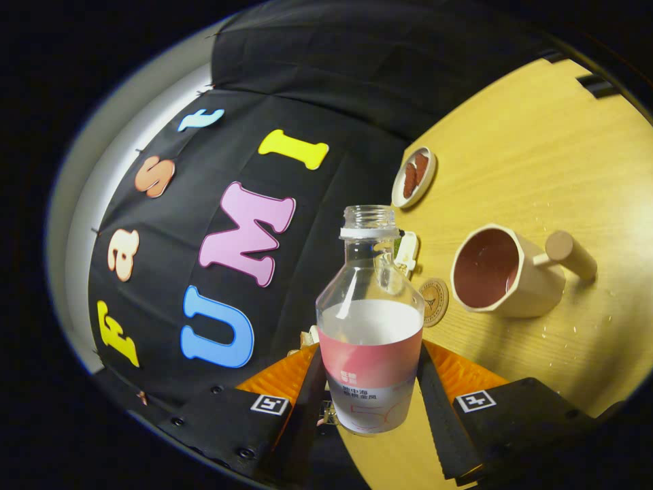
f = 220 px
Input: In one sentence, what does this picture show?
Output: A fisheye view shows a gripper holding a clear bottle near a wooden table, with colorful letters on a black cloth behind.
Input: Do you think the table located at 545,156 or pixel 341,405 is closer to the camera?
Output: pixel 341,405
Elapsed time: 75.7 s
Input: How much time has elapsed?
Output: 75.7 seconds
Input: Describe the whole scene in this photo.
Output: A gripper with black and orange fingers holds a clear, labeled bottle in front of a light wooden table. On the table are a mug with a round wooden-looking handle, a small white dish and a few other small items. Colorful letters are fixed to a black cloth backdrop on the left.
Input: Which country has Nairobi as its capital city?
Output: Kenya
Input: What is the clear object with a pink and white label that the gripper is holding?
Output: A bottle
